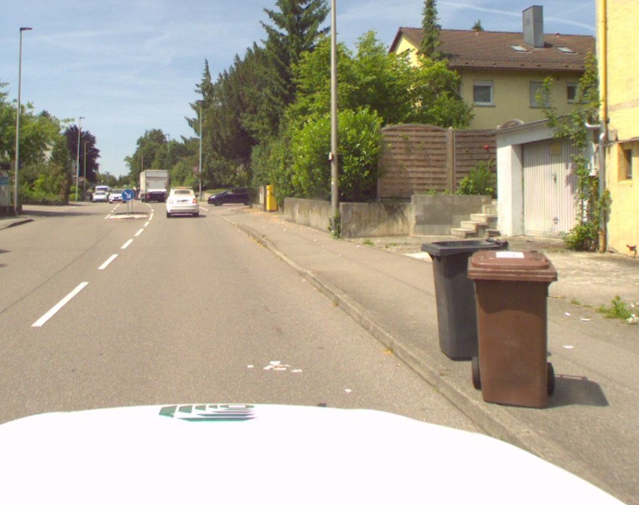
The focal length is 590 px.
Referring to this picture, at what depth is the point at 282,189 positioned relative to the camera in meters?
27.5

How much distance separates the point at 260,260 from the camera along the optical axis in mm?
11798

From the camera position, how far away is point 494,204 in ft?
52.3

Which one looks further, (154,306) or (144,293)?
(144,293)

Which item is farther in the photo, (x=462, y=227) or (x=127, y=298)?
(x=462, y=227)

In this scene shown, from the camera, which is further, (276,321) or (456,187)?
(456,187)

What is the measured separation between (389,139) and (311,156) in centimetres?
232

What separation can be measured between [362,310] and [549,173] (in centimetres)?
860

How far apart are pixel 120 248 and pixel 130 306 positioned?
7210 millimetres

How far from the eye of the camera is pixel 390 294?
7513 millimetres

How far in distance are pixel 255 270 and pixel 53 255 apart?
523 centimetres

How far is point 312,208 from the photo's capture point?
18499 millimetres

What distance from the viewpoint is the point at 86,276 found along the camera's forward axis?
9423mm

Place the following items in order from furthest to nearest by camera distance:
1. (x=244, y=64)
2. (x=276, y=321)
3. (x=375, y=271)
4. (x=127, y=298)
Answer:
1. (x=244, y=64)
2. (x=375, y=271)
3. (x=127, y=298)
4. (x=276, y=321)

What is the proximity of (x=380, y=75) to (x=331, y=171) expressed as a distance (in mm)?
6131

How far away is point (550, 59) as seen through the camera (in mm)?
32586

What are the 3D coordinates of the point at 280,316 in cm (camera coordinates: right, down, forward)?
(-51, 72, 688)

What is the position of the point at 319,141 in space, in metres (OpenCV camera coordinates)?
(-0.11, -2.92, 15.71)

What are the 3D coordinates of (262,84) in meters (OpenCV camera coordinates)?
(-3.36, -9.29, 32.12)

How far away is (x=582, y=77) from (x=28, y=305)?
10.2 meters

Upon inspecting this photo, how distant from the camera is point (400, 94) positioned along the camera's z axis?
20880 millimetres

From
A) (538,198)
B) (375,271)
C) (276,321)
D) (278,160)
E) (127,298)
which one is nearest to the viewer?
(276,321)

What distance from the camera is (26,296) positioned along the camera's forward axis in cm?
775
